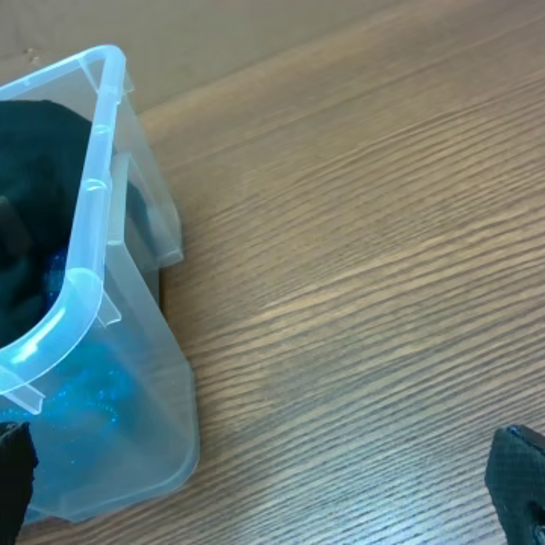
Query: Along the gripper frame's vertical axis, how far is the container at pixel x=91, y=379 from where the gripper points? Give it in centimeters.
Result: 3.9 cm down
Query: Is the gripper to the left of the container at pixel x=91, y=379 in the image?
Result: no
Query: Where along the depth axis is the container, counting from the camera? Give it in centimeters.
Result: 17.9 cm
